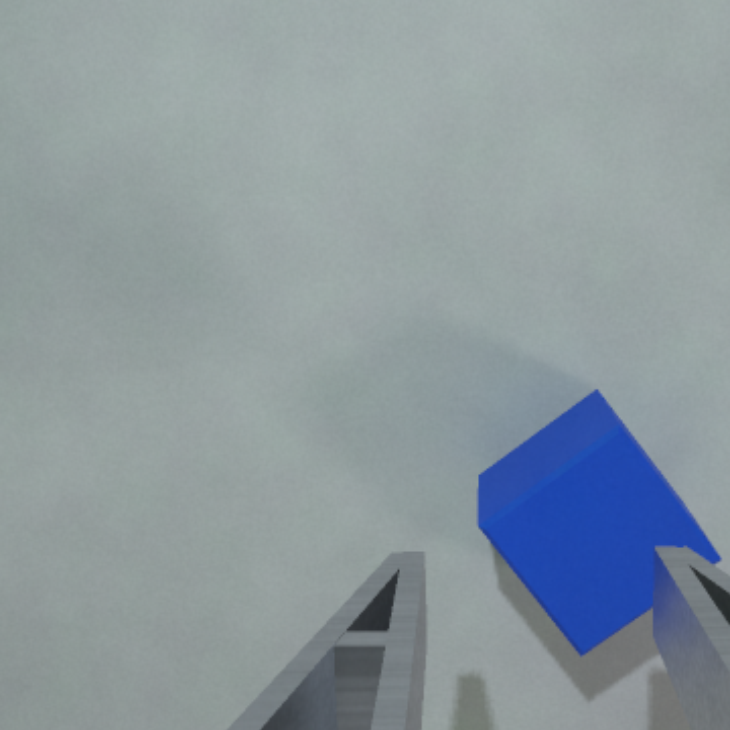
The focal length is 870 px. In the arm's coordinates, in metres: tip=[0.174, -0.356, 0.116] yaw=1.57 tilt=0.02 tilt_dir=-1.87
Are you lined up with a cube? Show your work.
Cube: at (585, 522)
Spot straight below the gripper: (529, 525)
Offset right in the picture ≈ 0.010 m
Offset up in the picture ≈ 0.000 m
Picture right, in the arm's axes = (cos(yaw), sin(yaw)) = (cos(1.57), sin(1.57)) = (0.001, 1.000)
Picture up, in the arm's axes = (-sin(yaw), cos(yaw)) = (-1.000, 0.001)
Move = offset right × picture right + offset up × picture up = 0.010 × (0.001, 1.000) + 0.000 × (-1.000, 0.001) = (0.000, 0.010) m
Goal = tip + move = (0.174, -0.356) + (0.000, 0.010) = (0.174, -0.346) m
Distance to move = √(0.000² + 0.010²) = 0.010 m
Lined up (within 0.02 m)? 0.010 < 0.02, so yes
